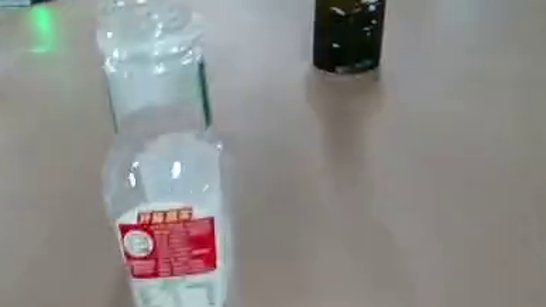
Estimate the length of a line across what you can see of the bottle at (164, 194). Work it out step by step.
True span ≈ 4.9 cm
Edge pixels: (106, 201), (223, 188)
Span in the image = √((223 - 106)² + (201 - 188)²) = 118 px
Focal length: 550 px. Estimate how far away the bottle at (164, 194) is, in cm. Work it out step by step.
Distance = focal length · true span / span in the image = 550 · 4.9 / 118 = 22.8 cm
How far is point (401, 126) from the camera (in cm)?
54.7
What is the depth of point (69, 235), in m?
0.42
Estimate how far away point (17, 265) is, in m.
0.39
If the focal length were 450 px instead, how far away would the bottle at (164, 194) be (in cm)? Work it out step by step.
Distance = focal length · true span / span in the image = 450 · 4.9 / 118 = 18.7 cm
